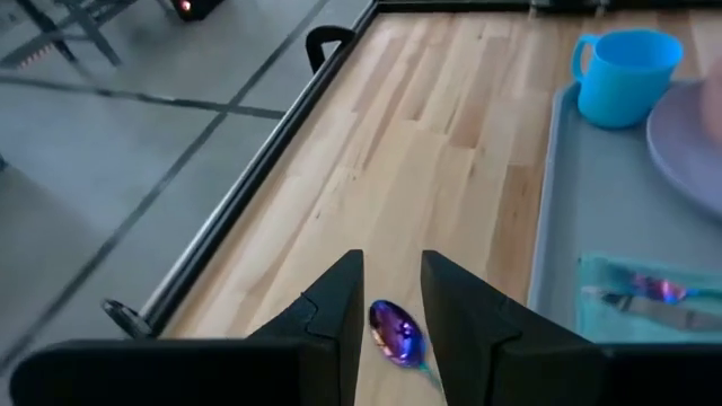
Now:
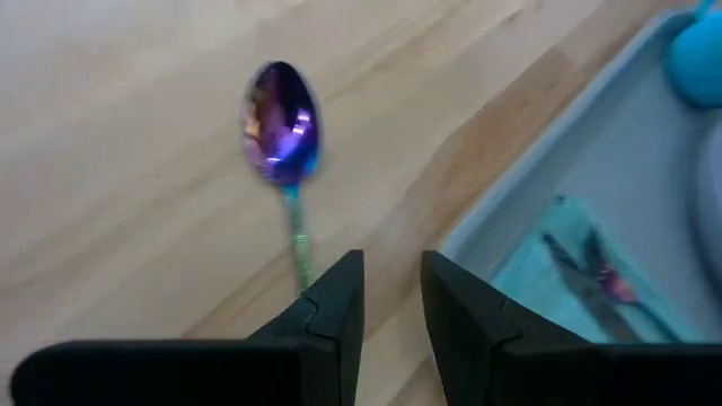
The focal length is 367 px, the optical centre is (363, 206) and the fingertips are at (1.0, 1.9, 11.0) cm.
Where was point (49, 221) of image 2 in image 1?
out of view
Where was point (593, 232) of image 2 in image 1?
[617, 267]
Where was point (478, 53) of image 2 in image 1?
[468, 204]
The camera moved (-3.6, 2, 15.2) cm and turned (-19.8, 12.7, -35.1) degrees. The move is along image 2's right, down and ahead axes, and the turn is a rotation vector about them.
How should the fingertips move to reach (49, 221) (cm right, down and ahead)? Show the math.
Same point in image 1: out of view, so can't triangulate
Depth by eye ≈ 17.0 cm
Right of the camera ≈ -14.8 cm
Down from the camera ≈ 0.7 cm
From the fingertips = (right, down, depth) - fingertips = (-14.8, 0.7, 17.0) - (1.0, 1.9, 11.0) = (-15.8, -1.2, 6.0) cm
Is that point where the fingertips would close? no
